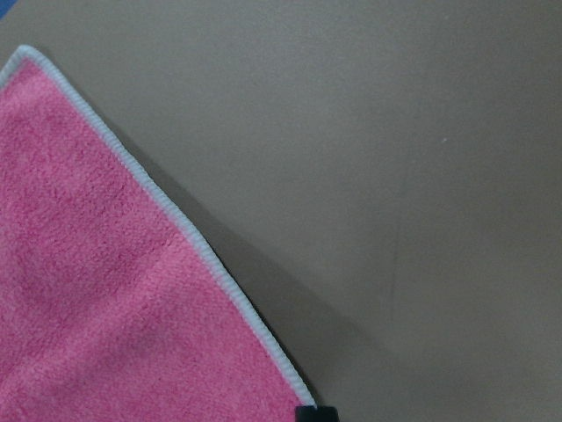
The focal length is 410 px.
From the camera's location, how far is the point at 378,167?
0.176 metres

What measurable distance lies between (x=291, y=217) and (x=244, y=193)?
0.024 metres

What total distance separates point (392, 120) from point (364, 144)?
0.050 feet

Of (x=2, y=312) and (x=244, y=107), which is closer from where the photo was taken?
(x=244, y=107)

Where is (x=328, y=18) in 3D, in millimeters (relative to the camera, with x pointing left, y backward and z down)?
(-21, -179, -84)

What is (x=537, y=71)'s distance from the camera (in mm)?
163

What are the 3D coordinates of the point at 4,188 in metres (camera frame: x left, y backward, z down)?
(0.143, -0.209, -0.011)

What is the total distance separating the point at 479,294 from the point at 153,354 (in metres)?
0.148

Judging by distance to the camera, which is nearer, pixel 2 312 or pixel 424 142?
pixel 424 142

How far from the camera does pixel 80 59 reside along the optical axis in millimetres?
203

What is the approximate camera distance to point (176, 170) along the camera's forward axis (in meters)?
0.194

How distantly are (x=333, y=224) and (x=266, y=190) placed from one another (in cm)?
3.4

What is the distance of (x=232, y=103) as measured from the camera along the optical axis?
18.8 cm

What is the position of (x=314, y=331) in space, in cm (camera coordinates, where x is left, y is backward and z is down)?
(-1.5, -18.2, 5.5)

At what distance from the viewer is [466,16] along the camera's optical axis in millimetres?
168

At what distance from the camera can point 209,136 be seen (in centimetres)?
19.0

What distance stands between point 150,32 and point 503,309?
0.202m

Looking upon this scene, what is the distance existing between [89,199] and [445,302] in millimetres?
172

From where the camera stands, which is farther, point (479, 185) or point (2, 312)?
point (2, 312)

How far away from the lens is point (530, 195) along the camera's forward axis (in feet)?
0.540

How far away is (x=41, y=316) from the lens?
20.3 centimetres
